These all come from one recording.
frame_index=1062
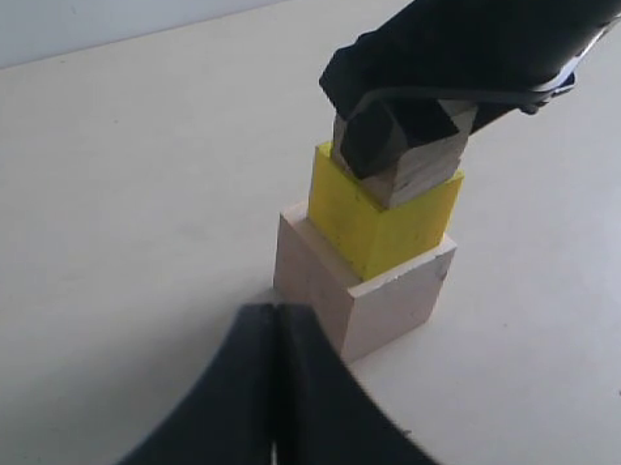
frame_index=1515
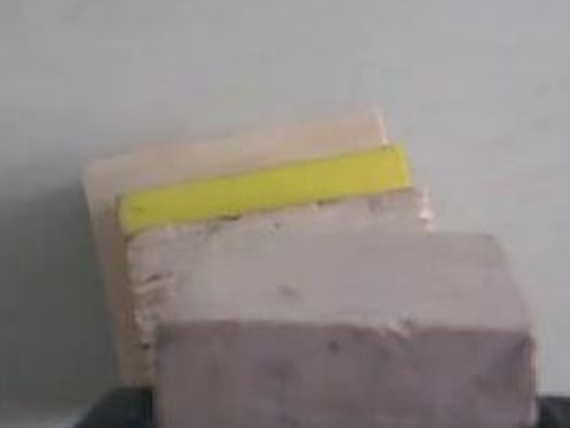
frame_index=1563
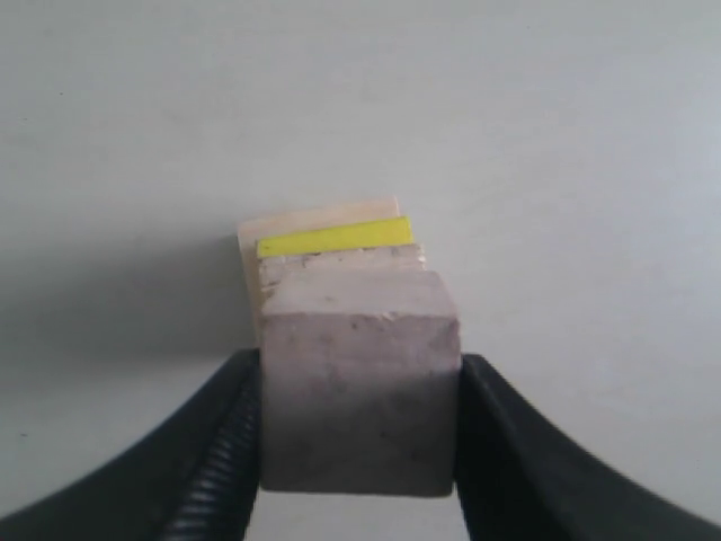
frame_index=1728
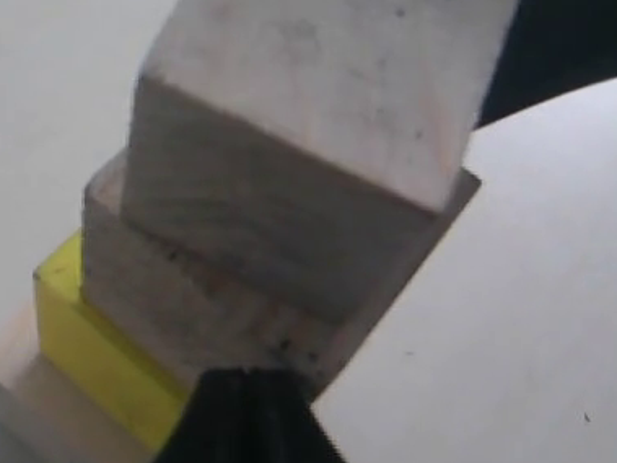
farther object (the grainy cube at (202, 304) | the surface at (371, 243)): grainy cube at (202, 304)
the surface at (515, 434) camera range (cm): 34
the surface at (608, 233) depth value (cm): 39
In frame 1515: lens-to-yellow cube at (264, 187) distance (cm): 22
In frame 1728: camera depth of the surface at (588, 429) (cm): 34
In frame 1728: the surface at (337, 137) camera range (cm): 9
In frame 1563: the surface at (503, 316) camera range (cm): 36
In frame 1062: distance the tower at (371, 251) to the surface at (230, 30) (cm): 42
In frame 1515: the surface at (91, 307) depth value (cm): 35
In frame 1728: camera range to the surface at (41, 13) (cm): 36
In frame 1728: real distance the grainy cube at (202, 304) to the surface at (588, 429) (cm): 26
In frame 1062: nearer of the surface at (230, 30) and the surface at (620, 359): surface at (620, 359)
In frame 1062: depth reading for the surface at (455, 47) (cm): 27
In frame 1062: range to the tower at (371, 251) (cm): 36
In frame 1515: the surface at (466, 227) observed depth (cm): 36
